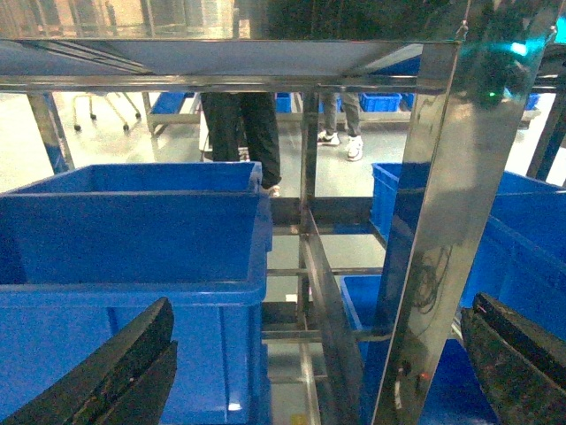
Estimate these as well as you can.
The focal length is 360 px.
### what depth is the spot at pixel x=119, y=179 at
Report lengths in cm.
93.9

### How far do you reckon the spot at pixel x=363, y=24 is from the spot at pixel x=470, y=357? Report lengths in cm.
12.0

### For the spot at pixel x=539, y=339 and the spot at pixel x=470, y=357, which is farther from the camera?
spot at pixel x=470, y=357

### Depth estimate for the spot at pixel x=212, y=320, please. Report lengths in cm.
33.0

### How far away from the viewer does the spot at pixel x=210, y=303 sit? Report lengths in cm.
30.2

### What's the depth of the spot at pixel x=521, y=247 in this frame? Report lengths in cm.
42.4

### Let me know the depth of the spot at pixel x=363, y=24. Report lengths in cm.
13.3

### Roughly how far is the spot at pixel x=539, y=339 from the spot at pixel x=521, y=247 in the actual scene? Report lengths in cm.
40.8

